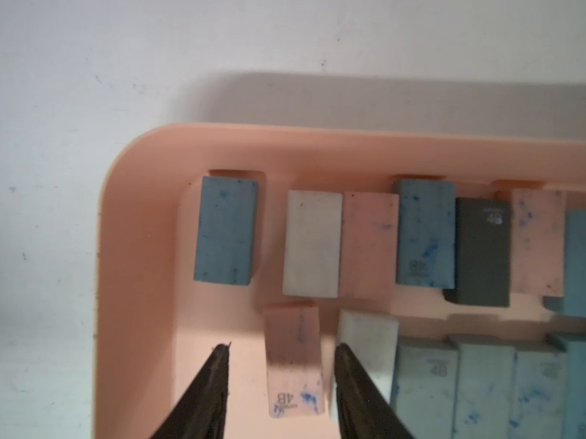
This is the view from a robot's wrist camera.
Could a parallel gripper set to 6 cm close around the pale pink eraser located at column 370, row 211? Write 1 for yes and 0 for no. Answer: 1
